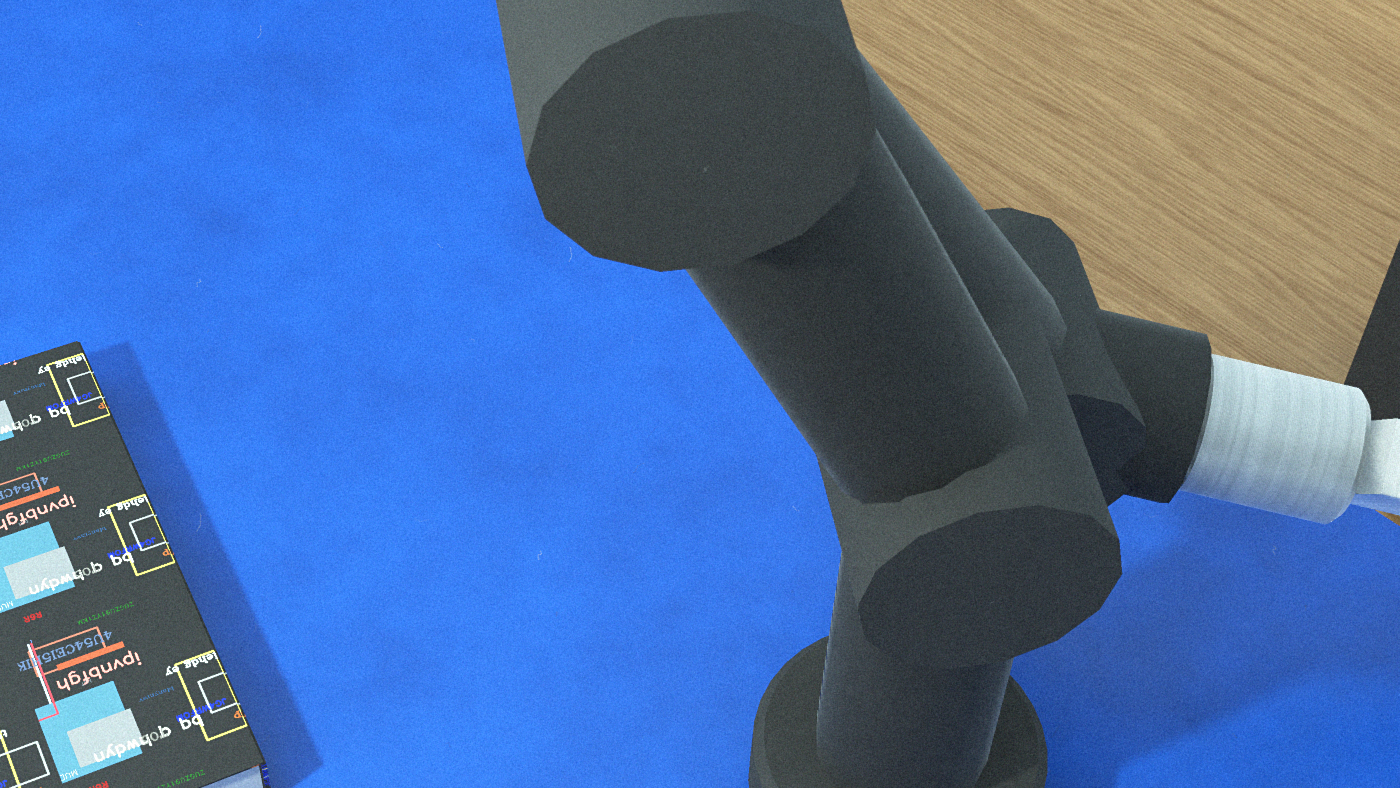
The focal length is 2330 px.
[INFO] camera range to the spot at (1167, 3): 264.9 cm.
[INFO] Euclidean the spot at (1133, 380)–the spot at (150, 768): 38.8 cm.
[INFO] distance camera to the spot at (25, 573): 92.1 cm.
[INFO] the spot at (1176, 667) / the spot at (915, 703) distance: 19.0 cm.
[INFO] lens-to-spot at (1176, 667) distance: 95.0 cm.
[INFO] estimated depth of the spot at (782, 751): 87.5 cm.
